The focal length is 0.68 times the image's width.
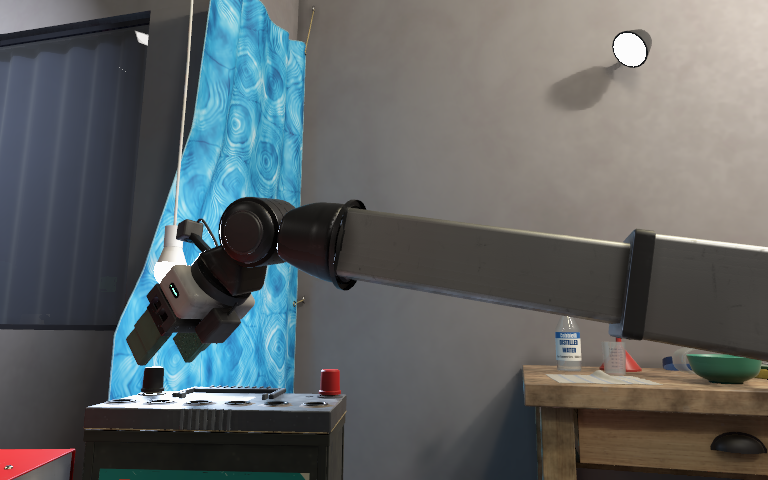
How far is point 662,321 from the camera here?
40.3cm

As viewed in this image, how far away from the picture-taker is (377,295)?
1.92 meters

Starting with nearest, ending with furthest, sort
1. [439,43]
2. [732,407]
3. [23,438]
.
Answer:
1. [732,407]
2. [23,438]
3. [439,43]

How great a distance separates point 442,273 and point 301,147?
1.63m

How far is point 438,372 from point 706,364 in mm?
854

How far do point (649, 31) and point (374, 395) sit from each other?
1598 mm

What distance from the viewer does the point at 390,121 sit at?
202.0 centimetres

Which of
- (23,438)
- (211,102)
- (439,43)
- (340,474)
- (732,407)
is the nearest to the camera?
(340,474)

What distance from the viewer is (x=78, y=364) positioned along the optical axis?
1624 millimetres

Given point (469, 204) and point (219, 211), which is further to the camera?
point (469, 204)

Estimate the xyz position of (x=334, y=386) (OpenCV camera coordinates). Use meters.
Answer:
(-0.055, 0.164, 0.588)

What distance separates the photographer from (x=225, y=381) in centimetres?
141.6

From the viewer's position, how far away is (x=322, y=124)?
2.09m

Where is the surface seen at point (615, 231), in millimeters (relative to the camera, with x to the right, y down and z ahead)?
(772, -28, 1756)

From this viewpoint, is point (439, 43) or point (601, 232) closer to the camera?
point (601, 232)

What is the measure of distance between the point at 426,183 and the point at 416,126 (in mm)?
228

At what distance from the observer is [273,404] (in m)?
0.52

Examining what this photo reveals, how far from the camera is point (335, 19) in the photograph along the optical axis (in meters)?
2.15

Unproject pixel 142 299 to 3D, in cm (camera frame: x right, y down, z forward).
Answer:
(-51.8, 12.8, 112.9)

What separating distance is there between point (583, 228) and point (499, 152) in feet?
1.30

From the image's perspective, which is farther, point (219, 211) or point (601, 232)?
point (601, 232)

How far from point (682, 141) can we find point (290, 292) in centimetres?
142.7

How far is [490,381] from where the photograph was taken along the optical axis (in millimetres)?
1777
